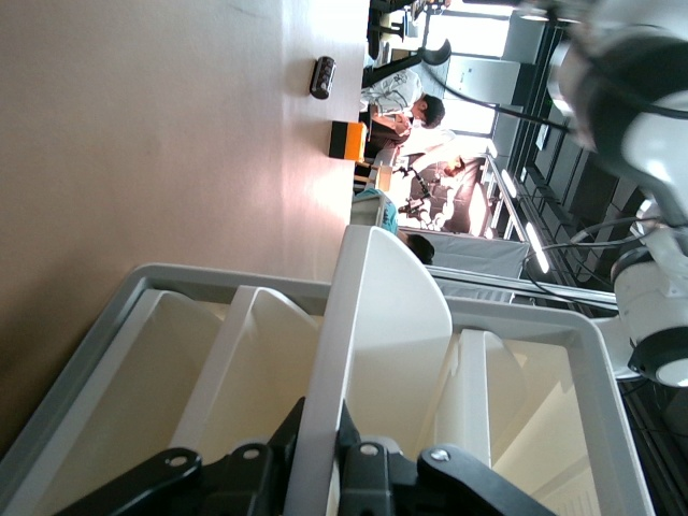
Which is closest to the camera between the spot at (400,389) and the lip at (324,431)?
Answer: the lip at (324,431)
